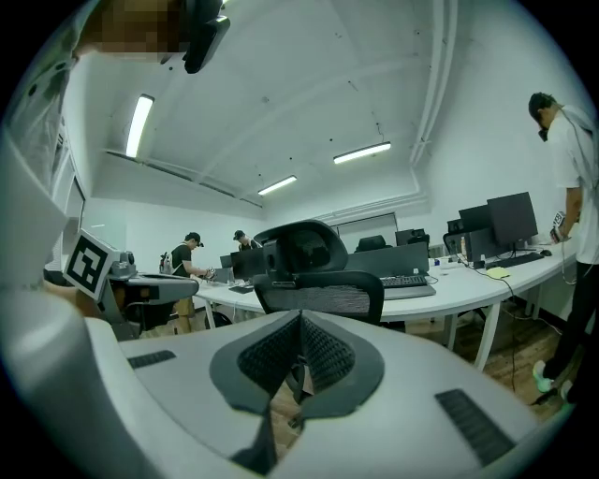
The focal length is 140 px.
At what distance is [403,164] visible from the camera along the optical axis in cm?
310.0

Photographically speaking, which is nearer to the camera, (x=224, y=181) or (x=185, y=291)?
(x=185, y=291)

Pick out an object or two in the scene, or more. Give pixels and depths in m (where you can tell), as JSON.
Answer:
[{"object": "table", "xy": [468, 293]}, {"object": "chair", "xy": [319, 281], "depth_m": 0.370}]

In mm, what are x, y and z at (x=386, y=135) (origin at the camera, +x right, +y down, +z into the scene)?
(2036, -2462, 2598)

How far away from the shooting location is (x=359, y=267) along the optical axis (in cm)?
119.6

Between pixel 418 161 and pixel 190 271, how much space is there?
5413 mm

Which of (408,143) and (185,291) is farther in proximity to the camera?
(408,143)

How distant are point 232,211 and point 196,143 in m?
2.38

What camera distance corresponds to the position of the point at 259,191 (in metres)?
3.77

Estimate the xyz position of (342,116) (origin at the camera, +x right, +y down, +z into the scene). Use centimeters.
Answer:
(82.3, -240.9, 220.3)

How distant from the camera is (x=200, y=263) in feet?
10.37

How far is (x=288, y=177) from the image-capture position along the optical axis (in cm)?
333.0

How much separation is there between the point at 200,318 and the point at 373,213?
4.96 m

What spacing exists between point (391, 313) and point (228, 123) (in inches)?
132.38

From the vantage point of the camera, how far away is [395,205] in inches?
133.75

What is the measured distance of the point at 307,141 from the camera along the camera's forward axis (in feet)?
9.45

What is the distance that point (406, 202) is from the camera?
3.26 metres

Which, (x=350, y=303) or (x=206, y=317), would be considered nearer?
(x=350, y=303)
